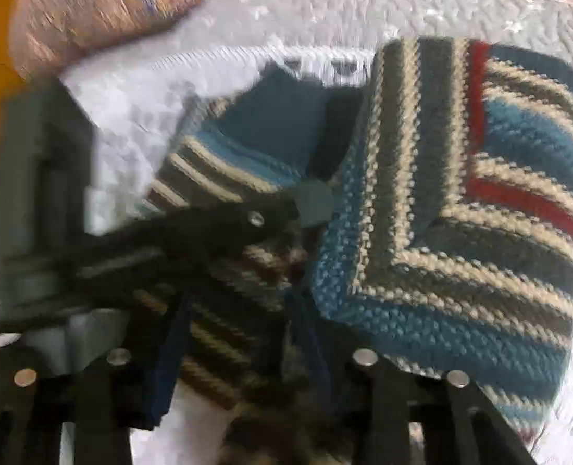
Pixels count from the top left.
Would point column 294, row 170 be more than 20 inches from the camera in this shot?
No.
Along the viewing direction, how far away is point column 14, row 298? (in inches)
3.3
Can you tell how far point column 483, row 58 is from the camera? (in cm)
12.4
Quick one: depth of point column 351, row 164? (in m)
0.152
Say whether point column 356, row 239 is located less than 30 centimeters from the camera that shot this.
Yes.
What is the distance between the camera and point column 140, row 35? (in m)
0.418
